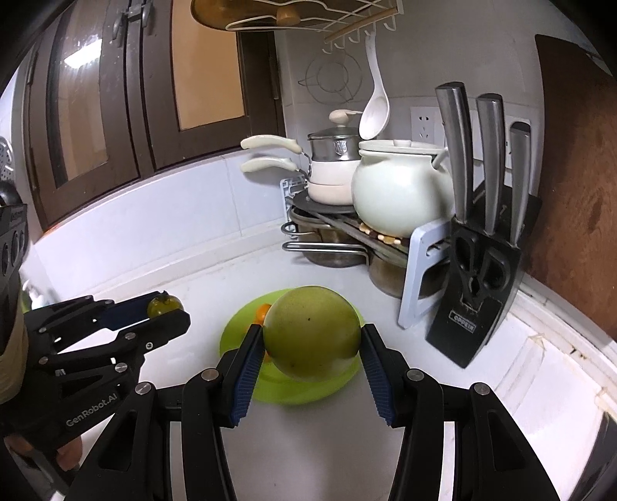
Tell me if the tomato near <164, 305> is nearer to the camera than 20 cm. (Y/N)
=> Y.
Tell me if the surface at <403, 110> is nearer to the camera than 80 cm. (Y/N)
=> Y.
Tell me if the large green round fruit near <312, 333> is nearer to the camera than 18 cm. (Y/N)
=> Y.
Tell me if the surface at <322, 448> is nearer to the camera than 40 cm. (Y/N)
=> Y.
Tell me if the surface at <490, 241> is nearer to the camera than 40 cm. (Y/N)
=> Y.
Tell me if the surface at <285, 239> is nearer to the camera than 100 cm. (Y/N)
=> Y.
